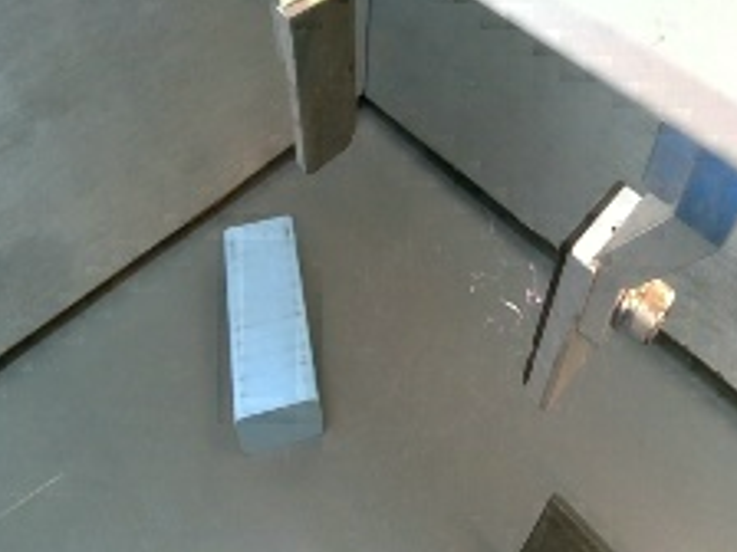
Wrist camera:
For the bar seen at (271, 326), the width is 4.0 centimetres.
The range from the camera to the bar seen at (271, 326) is 26.5 centimetres.
